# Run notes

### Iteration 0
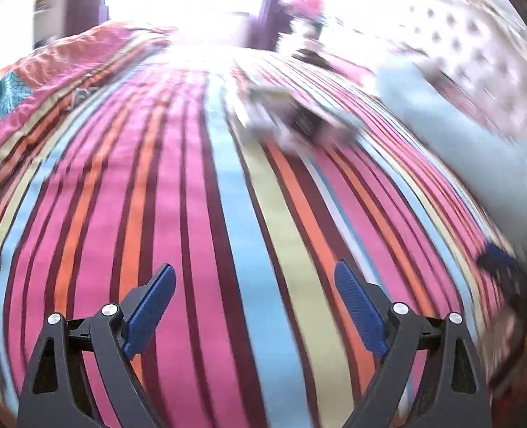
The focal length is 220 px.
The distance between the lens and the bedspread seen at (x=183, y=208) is 203 millimetres.
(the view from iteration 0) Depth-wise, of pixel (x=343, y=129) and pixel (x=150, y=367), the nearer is pixel (x=150, y=367).

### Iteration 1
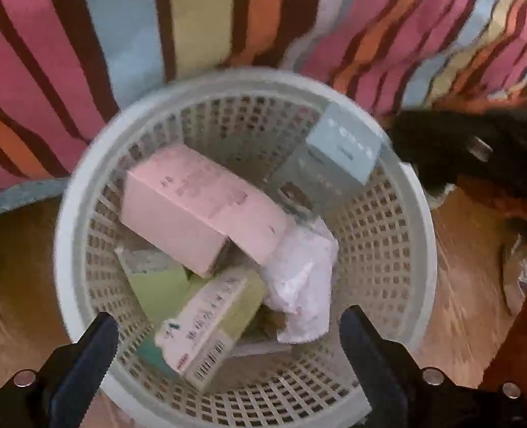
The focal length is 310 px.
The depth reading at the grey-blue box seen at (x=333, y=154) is 185 millimetres.
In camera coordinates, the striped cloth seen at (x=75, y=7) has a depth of 95 millimetres.
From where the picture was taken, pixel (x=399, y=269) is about 230 millimetres away.
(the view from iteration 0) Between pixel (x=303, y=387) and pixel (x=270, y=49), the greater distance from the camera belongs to pixel (x=270, y=49).
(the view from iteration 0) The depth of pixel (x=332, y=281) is 182 millimetres.
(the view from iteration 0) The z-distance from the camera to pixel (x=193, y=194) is 218 millimetres.
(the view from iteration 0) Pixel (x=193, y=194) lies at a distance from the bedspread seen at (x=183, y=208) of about 22 millimetres.
